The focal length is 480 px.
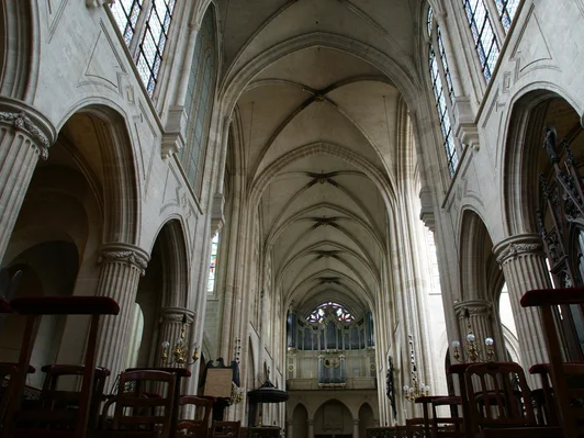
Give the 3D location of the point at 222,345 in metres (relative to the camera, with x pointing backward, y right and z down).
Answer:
(-18.08, -2.63, 4.76)

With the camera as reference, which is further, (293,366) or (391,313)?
(293,366)

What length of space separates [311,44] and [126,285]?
12563mm

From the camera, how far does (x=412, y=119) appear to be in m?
15.9

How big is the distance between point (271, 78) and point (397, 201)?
773 cm

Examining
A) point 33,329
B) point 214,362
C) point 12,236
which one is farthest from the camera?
point 214,362

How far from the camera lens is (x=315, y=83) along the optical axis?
20547mm

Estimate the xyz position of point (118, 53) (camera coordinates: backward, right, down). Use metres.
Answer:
(-8.49, -3.07, -2.92)

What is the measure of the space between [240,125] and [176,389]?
18.2 m

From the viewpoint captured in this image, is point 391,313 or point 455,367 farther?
point 391,313

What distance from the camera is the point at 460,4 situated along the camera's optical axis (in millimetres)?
11505

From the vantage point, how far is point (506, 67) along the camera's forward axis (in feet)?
28.6

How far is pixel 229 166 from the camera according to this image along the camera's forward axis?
2209cm

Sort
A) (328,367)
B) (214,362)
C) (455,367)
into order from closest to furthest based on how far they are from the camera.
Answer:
(455,367), (214,362), (328,367)

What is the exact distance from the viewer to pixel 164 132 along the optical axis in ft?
34.6

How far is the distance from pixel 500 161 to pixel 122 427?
8.31m

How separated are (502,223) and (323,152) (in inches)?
592

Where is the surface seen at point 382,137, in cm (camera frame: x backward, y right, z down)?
(-2193, 417, -374)

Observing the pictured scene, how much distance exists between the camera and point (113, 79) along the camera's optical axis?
8.30 meters

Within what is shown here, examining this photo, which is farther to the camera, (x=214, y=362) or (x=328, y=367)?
(x=328, y=367)

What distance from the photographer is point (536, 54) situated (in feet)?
25.0

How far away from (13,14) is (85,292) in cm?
493

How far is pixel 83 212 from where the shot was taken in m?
11.7
